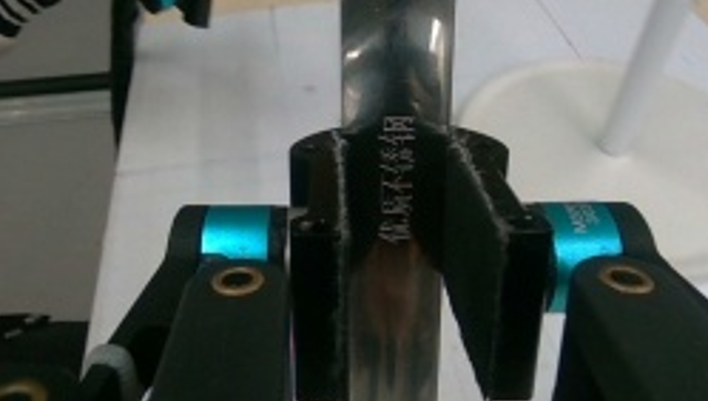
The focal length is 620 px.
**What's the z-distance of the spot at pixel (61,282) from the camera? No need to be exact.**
The spot at pixel (61,282) is at a depth of 1122 millimetres.

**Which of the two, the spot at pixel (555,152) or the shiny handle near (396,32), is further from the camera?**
From the camera's viewpoint, the farther of the spot at pixel (555,152) and the shiny handle near (396,32) is the spot at pixel (555,152).

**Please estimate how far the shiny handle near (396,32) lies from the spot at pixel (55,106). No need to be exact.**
The direct distance between the shiny handle near (396,32) and the spot at pixel (55,106) works out to 1560 millimetres.

